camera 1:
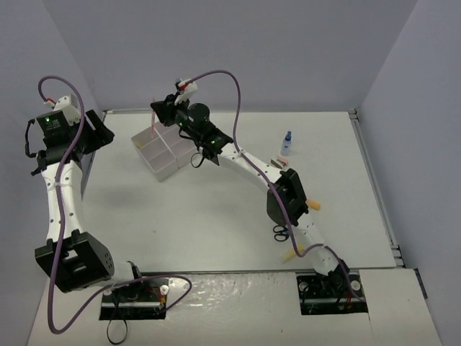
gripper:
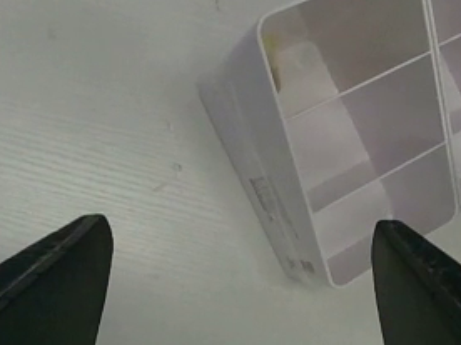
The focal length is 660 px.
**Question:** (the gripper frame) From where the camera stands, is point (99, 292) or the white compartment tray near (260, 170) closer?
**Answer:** Point (99, 292).

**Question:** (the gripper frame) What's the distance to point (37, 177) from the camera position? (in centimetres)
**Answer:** 39.0 cm.

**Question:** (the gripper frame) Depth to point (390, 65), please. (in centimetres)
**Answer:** 37.9 cm.

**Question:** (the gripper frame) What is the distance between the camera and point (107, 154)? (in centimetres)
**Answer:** 40.2 cm.

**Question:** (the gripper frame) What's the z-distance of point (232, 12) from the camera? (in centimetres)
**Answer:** 43.3 cm.

